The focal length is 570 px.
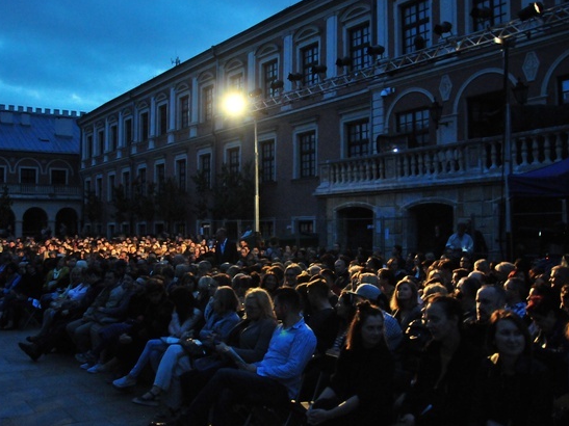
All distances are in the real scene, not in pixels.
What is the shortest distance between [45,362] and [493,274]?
6.95m

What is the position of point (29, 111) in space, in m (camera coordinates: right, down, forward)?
(-25.84, -10.29, 56.35)

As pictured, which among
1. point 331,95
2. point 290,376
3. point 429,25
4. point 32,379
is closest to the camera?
point 290,376

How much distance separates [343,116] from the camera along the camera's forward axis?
23.4 meters

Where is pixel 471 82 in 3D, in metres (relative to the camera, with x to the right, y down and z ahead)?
(5.97, -4.17, 18.33)

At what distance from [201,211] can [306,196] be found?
7.08 meters

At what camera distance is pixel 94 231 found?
4672 centimetres

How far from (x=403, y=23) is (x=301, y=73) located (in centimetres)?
490

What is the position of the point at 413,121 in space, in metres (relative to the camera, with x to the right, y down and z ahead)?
(4.60, -3.29, 20.44)

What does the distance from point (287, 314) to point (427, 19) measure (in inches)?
675

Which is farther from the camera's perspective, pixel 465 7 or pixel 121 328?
pixel 465 7

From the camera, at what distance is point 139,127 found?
39.4 metres

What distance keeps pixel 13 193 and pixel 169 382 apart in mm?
49588

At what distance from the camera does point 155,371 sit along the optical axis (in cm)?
701

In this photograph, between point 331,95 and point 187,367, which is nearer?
point 187,367

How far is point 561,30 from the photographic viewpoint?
15948 mm

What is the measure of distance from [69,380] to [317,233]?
14.7 m

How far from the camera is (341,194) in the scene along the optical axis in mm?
19630

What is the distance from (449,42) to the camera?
15.8 m

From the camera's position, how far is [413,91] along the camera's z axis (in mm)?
20270

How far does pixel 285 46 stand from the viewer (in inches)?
1028

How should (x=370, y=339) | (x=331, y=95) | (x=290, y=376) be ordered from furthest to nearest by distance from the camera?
(x=331, y=95) > (x=290, y=376) > (x=370, y=339)

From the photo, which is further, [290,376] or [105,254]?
[105,254]
